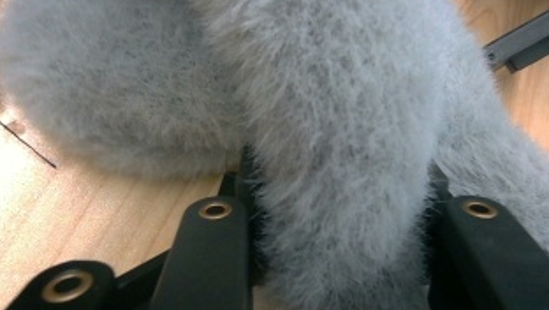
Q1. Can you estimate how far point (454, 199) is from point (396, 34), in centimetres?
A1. 3.6

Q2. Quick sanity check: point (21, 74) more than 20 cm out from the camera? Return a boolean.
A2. false

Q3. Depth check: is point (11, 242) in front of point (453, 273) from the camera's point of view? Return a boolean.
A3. false

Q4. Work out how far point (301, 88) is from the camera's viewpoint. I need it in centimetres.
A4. 7.7

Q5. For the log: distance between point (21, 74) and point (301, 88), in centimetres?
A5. 6.7

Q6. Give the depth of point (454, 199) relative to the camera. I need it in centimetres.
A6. 7.5

